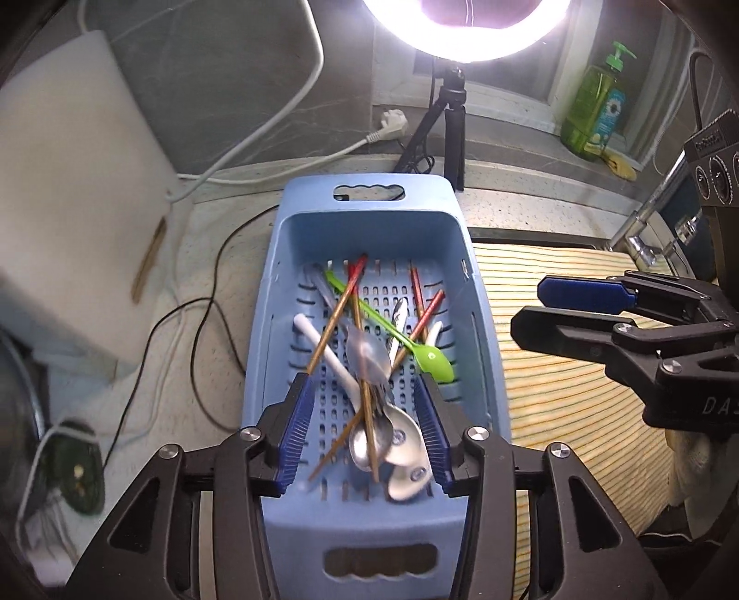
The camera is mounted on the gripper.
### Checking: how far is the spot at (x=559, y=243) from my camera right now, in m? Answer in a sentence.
In this image, the depth of the spot at (x=559, y=243) is roughly 0.367 meters.

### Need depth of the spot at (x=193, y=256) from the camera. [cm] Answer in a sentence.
From the lens, the spot at (x=193, y=256) is about 33.7 centimeters away.

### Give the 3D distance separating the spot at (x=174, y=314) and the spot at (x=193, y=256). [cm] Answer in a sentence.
From the spot at (x=174, y=314) to the spot at (x=193, y=256) it is 9.1 centimeters.

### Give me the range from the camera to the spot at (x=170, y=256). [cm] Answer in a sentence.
In camera coordinates, the spot at (x=170, y=256) has a depth of 32.9 centimeters.

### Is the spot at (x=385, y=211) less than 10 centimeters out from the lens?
no

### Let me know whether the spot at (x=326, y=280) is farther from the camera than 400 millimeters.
no

